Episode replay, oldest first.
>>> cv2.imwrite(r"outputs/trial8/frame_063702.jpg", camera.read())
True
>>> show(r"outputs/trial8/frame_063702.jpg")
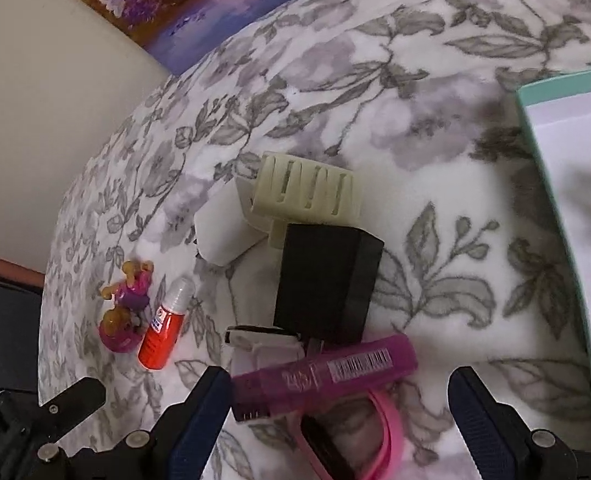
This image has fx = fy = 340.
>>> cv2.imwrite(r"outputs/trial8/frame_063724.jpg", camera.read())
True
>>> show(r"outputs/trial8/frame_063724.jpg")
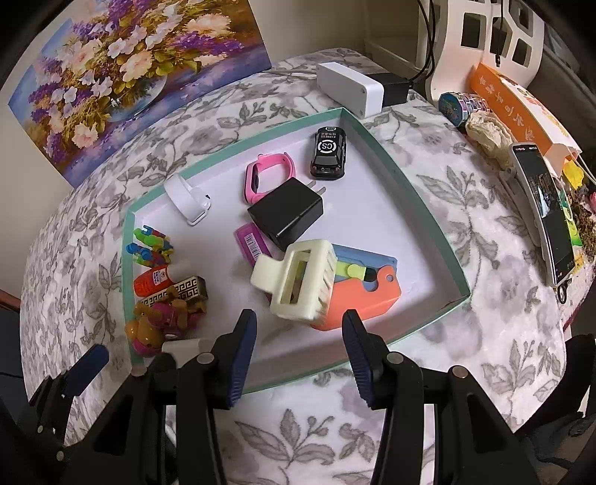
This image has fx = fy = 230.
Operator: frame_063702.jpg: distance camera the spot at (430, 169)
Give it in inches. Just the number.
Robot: 6.2
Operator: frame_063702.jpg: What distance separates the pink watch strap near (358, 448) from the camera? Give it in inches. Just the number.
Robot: 5.3
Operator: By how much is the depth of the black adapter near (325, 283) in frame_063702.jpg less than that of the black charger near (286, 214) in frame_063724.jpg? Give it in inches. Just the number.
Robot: 1.3
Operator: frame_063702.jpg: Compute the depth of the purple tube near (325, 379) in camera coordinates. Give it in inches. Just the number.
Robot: 4.8
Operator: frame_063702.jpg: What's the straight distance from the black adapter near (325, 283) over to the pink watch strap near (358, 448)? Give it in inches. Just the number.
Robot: 3.2
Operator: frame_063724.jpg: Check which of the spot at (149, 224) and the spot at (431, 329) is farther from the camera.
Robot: spot at (149, 224)
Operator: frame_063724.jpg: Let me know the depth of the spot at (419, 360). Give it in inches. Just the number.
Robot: 5.8
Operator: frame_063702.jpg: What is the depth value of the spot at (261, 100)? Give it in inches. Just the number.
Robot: 9.6
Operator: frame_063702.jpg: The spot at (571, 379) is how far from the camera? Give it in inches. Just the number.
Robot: 3.6
